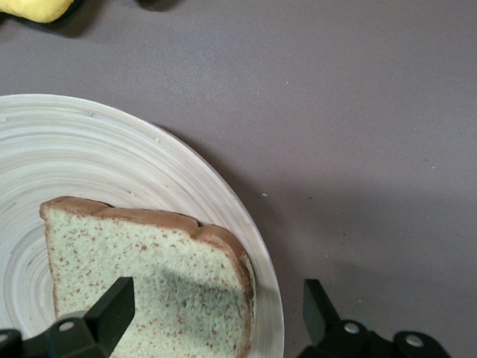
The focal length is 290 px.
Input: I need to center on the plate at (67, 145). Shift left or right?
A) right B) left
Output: B
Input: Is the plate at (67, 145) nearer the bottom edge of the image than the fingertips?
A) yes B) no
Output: B
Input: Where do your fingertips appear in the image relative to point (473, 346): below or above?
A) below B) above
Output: B
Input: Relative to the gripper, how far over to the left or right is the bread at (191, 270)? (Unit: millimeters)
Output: Left by 18 mm.
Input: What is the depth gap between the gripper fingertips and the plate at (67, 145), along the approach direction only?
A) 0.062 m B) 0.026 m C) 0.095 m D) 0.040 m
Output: B
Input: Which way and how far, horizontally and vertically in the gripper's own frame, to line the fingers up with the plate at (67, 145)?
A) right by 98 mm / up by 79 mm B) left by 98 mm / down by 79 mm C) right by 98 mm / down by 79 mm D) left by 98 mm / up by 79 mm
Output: D
